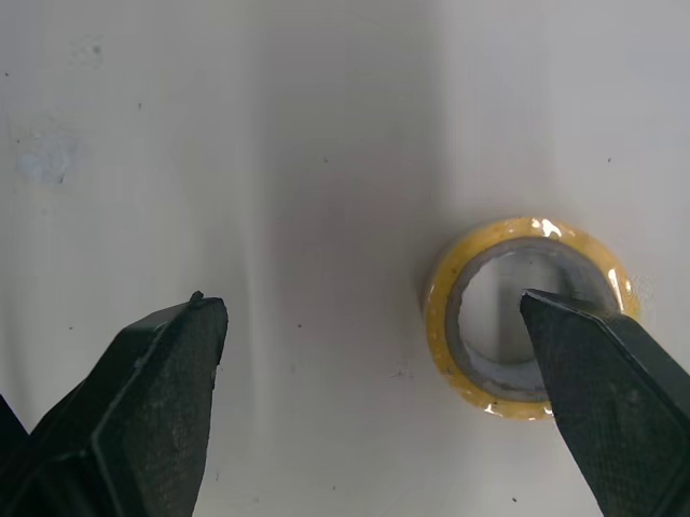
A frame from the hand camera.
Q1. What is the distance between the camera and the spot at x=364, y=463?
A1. Close to 11.3 cm.

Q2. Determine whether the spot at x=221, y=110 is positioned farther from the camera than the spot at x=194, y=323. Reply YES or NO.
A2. YES

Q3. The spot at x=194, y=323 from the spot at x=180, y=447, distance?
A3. My estimate is 2.1 cm.

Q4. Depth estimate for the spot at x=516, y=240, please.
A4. I'd estimate 9.7 cm.

